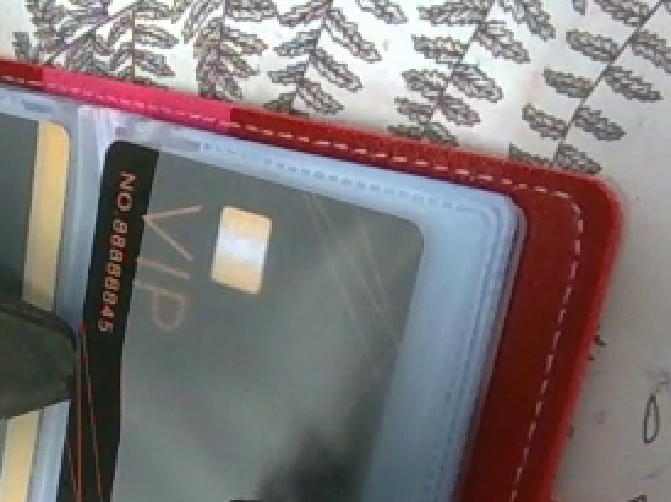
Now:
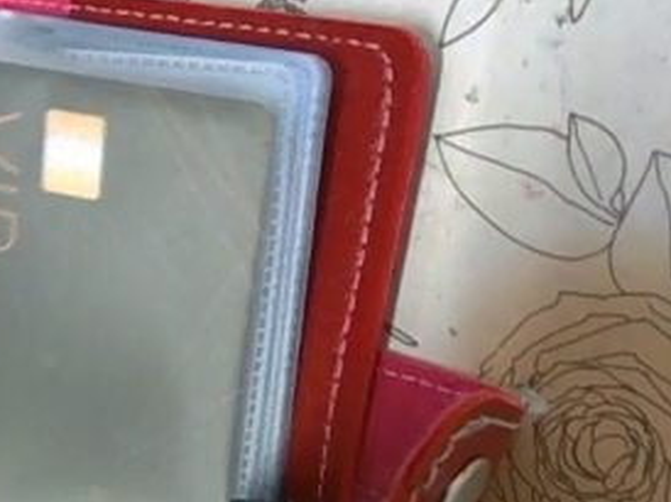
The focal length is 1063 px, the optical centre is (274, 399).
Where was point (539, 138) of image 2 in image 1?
out of view
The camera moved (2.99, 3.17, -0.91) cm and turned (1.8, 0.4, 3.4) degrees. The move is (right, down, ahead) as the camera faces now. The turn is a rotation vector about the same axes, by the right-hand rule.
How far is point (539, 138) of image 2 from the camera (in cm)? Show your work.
Same point in image 1: out of view, so can't triangulate
Estimated depth ≈ 12.8 cm
